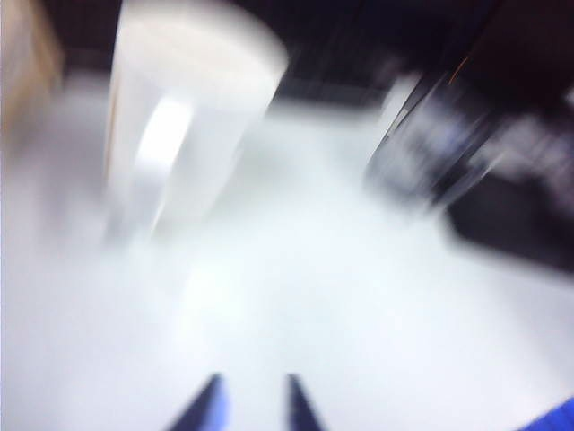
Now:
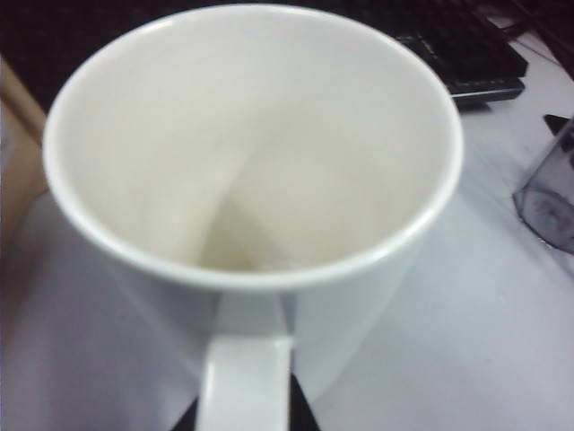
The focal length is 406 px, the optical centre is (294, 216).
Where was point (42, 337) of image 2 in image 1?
[39, 182]
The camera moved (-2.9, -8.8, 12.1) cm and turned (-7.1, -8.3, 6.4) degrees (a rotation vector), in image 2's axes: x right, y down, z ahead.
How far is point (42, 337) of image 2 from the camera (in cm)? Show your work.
Same point in image 1: (39, 182)
Lens distortion: small
Corrected for the turn = (39, 182) rotated by (7.1, 8.3, -6.4) degrees = (107, 159)
Parallax in y = 159 - 337 = -178 px
Pixels from centre = 159 - 216 = -57 px
Depth = (focal length * move down - pixels from centre * move ahead) / parallax = (406 * (-8.8) - (-57) * 12.1) / (-178) = (-3572.8 - (-689.7)) / (-178) = -2883.1 / (-178) = 16.2 cm
